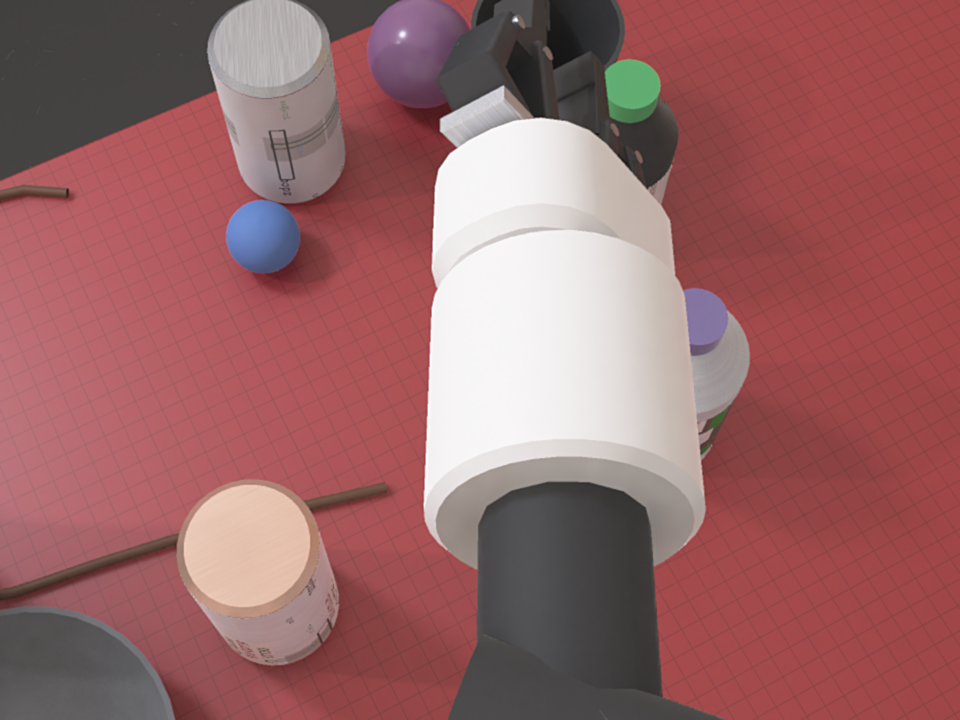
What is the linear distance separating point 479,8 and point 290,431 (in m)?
0.262

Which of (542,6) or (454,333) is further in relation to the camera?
(542,6)

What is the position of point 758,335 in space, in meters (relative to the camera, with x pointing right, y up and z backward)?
(0.164, 0.014, -0.820)

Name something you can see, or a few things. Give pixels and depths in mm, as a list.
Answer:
- can [279,98]: 743 mm

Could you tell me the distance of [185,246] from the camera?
838 millimetres

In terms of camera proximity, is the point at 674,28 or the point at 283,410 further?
the point at 674,28

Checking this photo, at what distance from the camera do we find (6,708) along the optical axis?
72.5 centimetres

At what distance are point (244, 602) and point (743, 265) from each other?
1.234ft

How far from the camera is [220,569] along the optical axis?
25.05 inches

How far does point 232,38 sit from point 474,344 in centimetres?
45.2

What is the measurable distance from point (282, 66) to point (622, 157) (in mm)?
337

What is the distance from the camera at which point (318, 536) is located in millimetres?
647

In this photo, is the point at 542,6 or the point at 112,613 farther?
the point at 112,613

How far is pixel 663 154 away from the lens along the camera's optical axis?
74.4 cm

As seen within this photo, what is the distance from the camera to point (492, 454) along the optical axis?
33.0 cm

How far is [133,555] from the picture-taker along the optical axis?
75.7cm

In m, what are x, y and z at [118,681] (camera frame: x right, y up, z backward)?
(-0.186, -0.166, -0.718)

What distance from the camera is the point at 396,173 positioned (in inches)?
33.84
